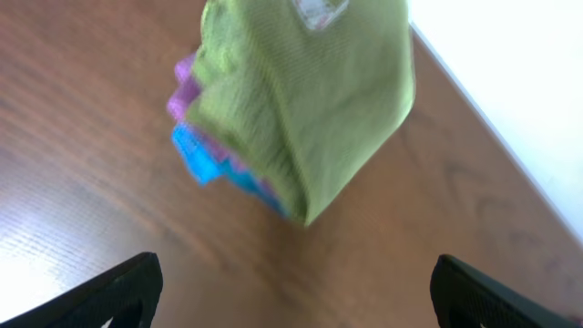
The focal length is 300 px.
Operator: What up/down adjustment of the end effector, in its own frame, centers it on the cloth near [302, 72]? A rough figure will do. Write numbers in words.
Robot: up: five centimetres
Operator: What's the distance from my viewpoint to the cloth near [302, 72]? A rough figure will do. Write numbers in words.
Robot: sixteen centimetres
